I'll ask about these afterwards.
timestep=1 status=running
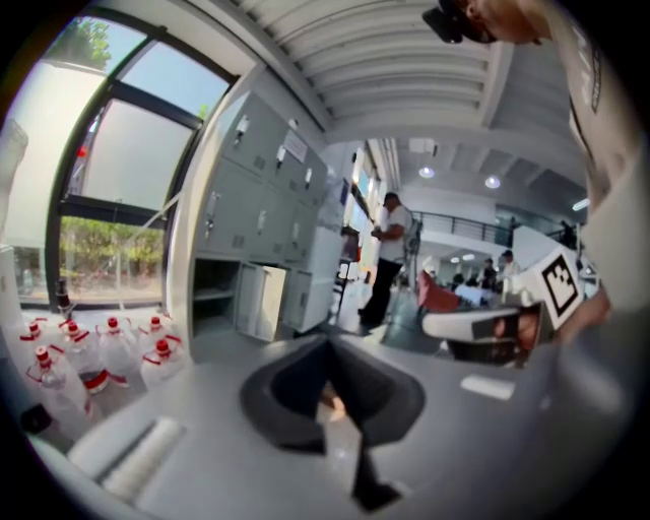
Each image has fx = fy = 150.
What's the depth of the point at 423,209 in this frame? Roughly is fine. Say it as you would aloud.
five hundred sixty-three centimetres
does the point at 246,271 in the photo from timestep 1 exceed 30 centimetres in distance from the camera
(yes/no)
yes
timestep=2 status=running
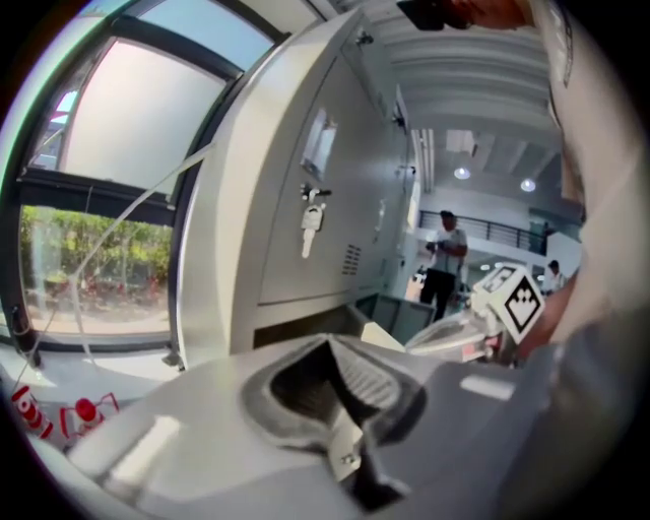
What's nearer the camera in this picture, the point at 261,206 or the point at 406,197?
the point at 261,206
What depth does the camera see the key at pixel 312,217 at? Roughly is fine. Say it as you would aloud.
fifteen centimetres
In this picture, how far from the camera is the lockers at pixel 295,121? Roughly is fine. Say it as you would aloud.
thirteen centimetres
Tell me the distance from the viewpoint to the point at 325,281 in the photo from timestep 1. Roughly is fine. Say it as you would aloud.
one hundred fifty-four centimetres
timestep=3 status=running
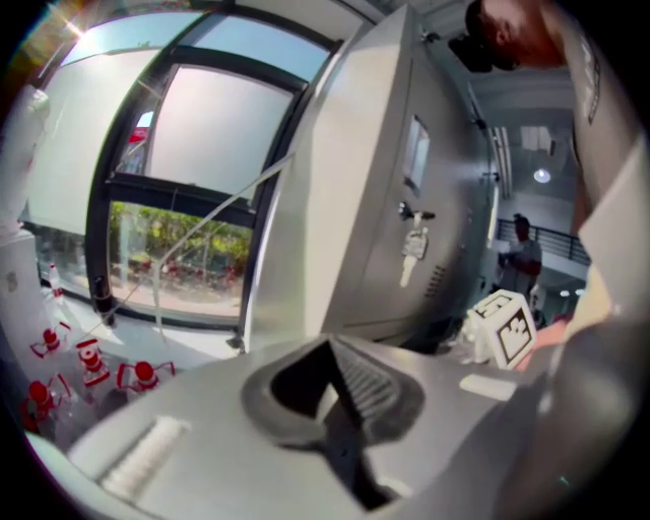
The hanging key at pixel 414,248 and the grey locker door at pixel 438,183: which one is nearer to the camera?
the hanging key
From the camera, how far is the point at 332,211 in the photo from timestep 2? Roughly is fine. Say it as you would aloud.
twenty-three centimetres
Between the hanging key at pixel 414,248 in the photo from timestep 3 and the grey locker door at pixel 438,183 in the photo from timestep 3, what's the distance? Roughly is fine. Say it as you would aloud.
fifteen centimetres
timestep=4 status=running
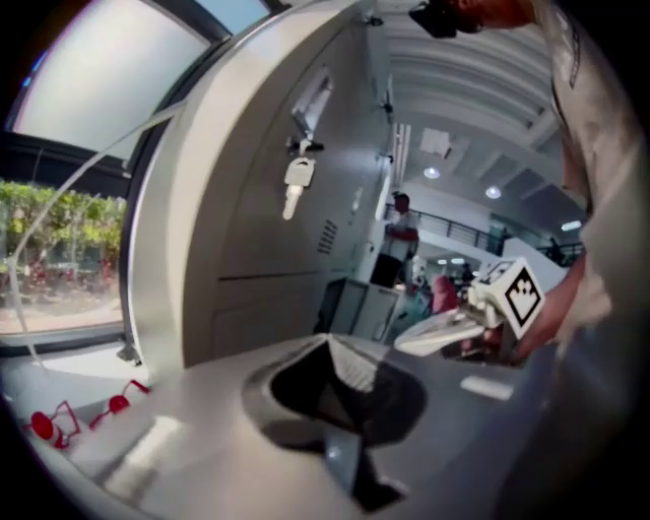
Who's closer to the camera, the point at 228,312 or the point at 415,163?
the point at 228,312
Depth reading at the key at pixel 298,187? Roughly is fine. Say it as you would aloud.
twelve centimetres
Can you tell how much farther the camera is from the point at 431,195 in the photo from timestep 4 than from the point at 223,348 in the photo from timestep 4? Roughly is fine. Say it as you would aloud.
five hundred twenty-nine centimetres
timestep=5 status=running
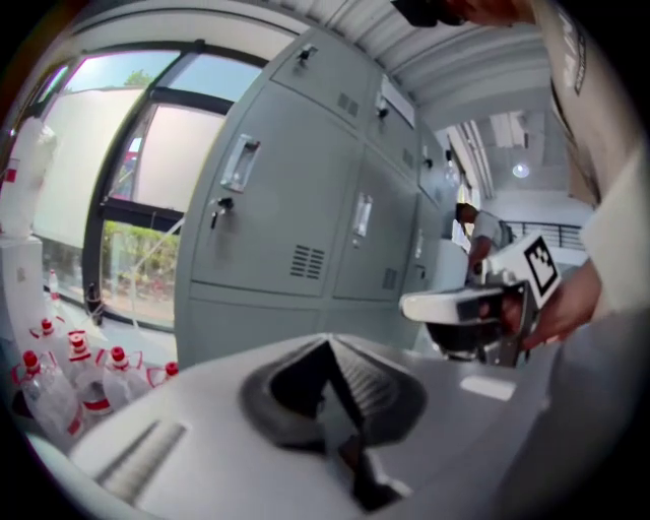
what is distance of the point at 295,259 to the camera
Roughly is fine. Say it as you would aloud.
thirty centimetres
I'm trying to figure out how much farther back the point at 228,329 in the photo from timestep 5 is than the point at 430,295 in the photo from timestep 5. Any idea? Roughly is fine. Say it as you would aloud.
eleven centimetres
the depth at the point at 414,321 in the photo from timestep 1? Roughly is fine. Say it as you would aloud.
two hundred twenty-six centimetres
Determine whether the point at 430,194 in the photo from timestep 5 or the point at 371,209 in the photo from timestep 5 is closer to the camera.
the point at 371,209 in the photo from timestep 5
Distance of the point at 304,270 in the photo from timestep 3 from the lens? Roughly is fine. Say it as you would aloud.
nineteen centimetres
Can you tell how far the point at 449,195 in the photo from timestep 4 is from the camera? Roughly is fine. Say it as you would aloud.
five hundred ten centimetres
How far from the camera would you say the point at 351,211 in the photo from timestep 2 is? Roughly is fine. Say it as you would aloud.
twenty-eight centimetres
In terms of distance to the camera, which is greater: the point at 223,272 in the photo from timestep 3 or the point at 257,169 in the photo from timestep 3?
the point at 223,272 in the photo from timestep 3
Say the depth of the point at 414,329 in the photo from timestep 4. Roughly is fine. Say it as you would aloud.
nineteen centimetres
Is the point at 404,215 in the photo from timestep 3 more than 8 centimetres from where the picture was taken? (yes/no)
yes
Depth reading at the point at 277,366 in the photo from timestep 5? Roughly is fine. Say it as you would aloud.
six centimetres
